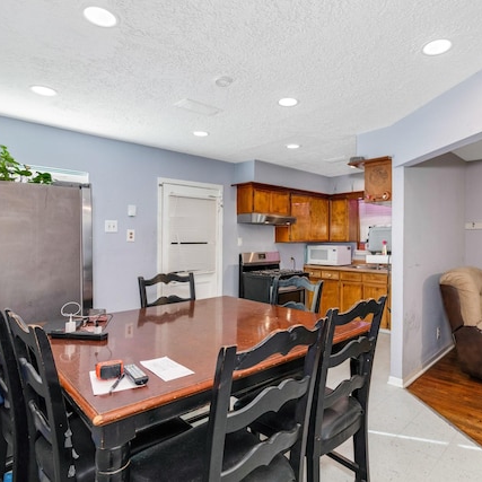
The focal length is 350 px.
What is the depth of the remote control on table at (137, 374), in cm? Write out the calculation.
Endpoints: (125, 365), (145, 384)
Actual size ≈ 9.3 cm
Size in the image = sqrt((145 - 125)^2 + (384 - 365)^2) = 28 px
Depth = focal length * actual size / size in the image = 350 * 9.3 / 28 = 116.3 cm
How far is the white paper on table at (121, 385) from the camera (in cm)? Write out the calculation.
Endpoints: (92, 394), (142, 386)
Actual size ≈ 16.1 cm
Size in the image = sqrt((142 - 92)^2 + (394 - 386)^2) = 51 px
Depth = focal length * actual size / size in the image = 350 * 16.1 / 51 = 110.5 cm
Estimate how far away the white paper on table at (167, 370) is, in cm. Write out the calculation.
Endpoints: (139, 362), (194, 373)
Actual size ≈ 20.2 cm
Size in the image = sqrt((194 - 139)^2 + (373 - 362)^2) = 56 px
Depth = focal length * actual size / size in the image = 350 * 20.2 / 56 = 126.2 cm
